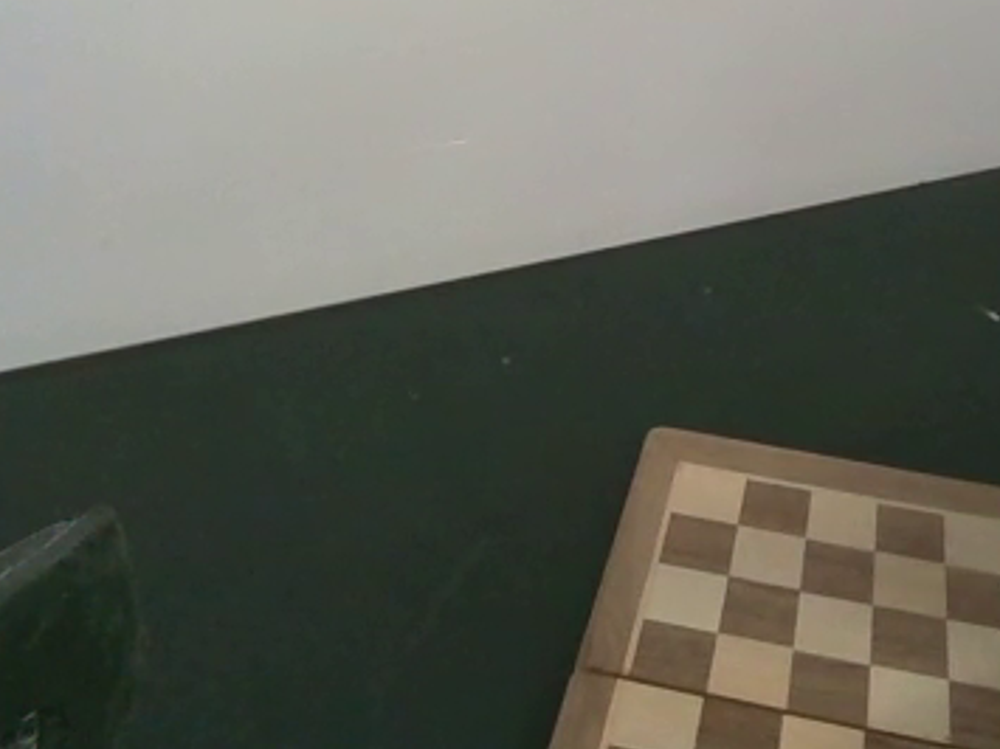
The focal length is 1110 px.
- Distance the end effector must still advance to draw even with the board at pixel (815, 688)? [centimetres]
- Approx. 22.9 centimetres.
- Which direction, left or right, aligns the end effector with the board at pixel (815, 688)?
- That's right.
